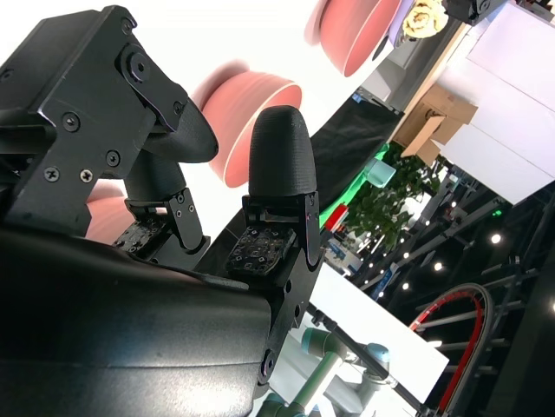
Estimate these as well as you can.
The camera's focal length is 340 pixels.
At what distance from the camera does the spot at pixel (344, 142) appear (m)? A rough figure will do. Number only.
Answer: 1.12
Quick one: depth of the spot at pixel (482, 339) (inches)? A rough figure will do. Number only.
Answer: 152
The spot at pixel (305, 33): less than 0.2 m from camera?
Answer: No.
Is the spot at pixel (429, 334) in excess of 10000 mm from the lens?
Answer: No.
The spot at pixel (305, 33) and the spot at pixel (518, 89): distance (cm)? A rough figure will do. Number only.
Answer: 205
